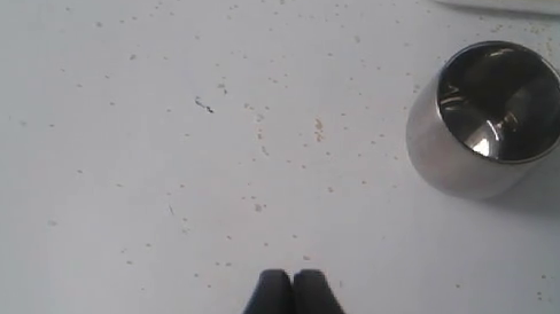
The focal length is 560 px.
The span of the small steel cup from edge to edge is 8.7 cm.
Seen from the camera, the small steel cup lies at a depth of 34.2 cm.
